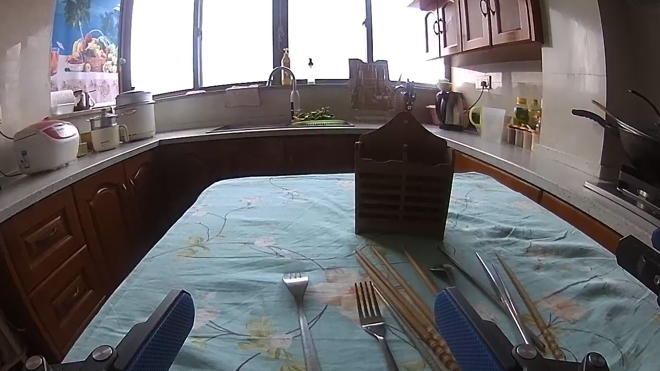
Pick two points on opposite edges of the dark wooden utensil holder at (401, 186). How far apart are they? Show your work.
Physical span ≈ 14.2 cm
Opposite edges: (354, 170), (453, 177)
Apparent span = √((453 - 354)² + (177 - 170)²) = 99 px
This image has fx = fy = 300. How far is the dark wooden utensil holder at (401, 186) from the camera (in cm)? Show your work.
Depth = focal length · physical span / apparent span = 300 · 14.2 / 99 = 43.0 cm
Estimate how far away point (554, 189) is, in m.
0.526
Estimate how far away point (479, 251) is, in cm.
37.7
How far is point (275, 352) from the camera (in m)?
0.229
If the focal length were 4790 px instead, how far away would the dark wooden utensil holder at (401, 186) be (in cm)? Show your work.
Depth = focal length · physical span / apparent span = 4790 · 14.2 / 99 = 687.1 cm
